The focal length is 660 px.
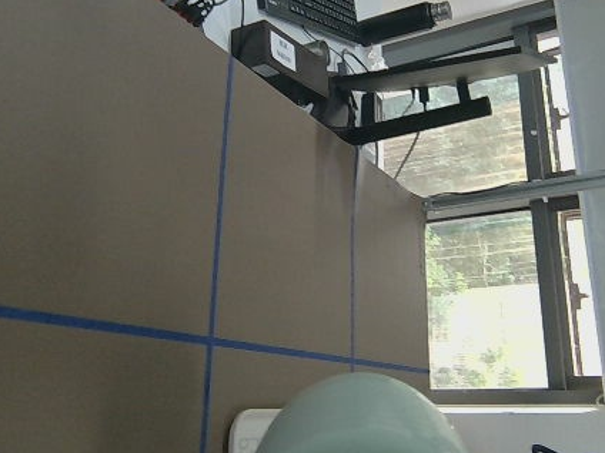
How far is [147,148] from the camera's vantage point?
2.486 ft

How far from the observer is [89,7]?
703 millimetres

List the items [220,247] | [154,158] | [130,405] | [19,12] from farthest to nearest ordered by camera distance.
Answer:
[220,247], [154,158], [130,405], [19,12]

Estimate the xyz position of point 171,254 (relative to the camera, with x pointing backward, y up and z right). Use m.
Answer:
(-0.766, -0.032, -0.150)

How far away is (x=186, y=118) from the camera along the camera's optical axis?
82.3cm

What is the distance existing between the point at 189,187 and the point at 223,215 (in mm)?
70

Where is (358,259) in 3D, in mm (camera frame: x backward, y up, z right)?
(-1183, -59, 101)

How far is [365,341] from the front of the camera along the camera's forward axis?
45.88 inches

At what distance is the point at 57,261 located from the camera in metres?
0.632

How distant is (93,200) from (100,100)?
0.363ft

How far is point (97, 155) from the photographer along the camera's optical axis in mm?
692

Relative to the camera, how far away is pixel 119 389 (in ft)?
2.248

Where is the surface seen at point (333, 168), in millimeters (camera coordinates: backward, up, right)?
(-1145, 101, 53)

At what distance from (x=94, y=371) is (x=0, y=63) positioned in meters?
0.306

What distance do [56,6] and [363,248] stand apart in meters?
0.703

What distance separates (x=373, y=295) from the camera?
1.221m

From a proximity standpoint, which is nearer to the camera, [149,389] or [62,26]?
[62,26]

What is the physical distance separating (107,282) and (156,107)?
22.2cm

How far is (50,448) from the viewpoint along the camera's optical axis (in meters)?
0.607

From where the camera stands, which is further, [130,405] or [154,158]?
[154,158]

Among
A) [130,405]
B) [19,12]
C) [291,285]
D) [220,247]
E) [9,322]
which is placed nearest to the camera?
[9,322]

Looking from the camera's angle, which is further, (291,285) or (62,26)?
(291,285)

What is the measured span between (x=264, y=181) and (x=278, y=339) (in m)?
0.225
